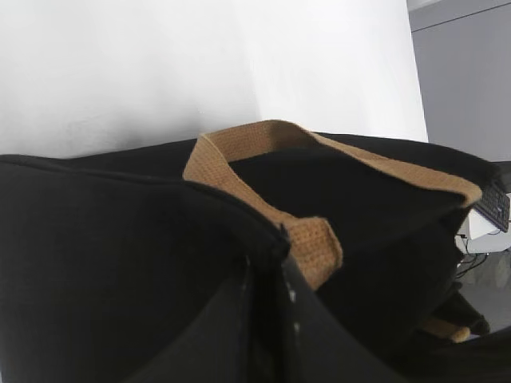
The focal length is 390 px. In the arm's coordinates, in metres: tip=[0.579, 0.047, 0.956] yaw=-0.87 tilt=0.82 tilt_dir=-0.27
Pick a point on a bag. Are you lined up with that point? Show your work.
Bag: pixel (142, 274)
Spot straight below the gripper: (76, 241)
Gap right in the image ≈ -0.019 m, after correcting for the viewing angle (in raw pixels, the point is right of the landing spot)
Gap up in the image ≈ -0.001 m
Image right, in the arm's axes = (cos(yaw), sin(yaw)) = (cos(-0.87), sin(-0.87)) = (0.645, -0.764)
Image up, in the arm's axes = (-sin(yaw), cos(yaw)) = (0.764, 0.645)
Move = gap right * image right + gap up * image up = -0.019 * (0.645, -0.764) + (-0.001) * (0.764, 0.645) = (-0.013, 0.014) m
Goal = tip + move = (0.579, 0.047) + (-0.013, 0.014) = (0.566, 0.061) m
Distance to move = sqrt((-0.013)^2 + 0.014^2) = 0.019 m
Lined up (within 0.02 m)? 0.019 < 0.02, so yes
